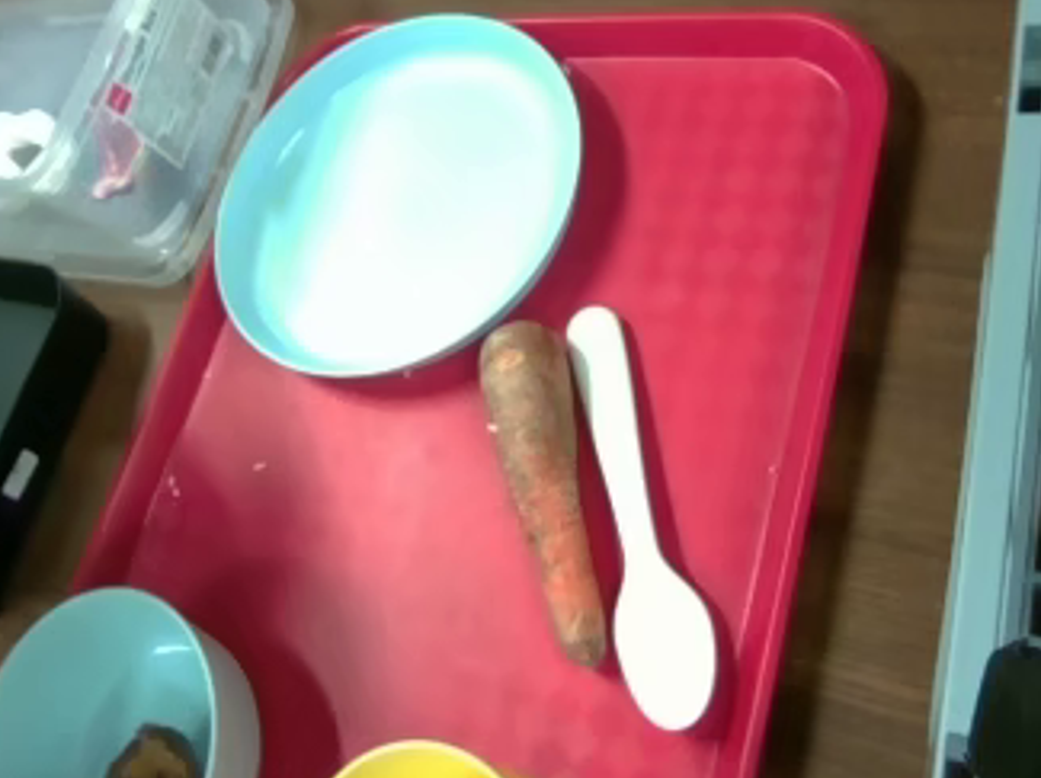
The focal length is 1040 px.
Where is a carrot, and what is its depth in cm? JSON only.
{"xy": [530, 392], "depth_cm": 38.2}
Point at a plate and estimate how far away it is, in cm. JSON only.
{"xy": [401, 184], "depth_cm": 48.7}
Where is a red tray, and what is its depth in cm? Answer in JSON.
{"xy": [309, 517], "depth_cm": 43.6}
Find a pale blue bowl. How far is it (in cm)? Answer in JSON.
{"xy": [116, 667], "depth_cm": 42.5}
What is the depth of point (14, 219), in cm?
49.5
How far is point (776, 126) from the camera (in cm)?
41.8
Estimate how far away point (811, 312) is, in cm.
38.0
